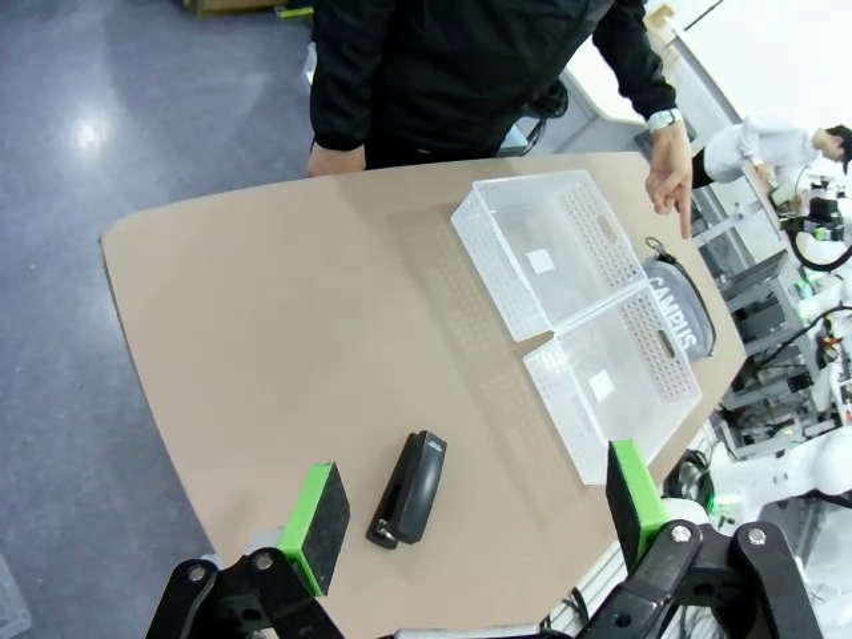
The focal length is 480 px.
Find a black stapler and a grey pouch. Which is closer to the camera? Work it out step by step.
Black stapler: at (401, 518), depth: about 40.3 cm
Grey pouch: at (679, 298), depth: about 81.1 cm
Depths: 40.3 < 81.1
Closer to the camera: black stapler
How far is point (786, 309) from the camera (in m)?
2.00
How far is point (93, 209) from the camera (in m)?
1.21
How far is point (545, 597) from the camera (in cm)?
50.6
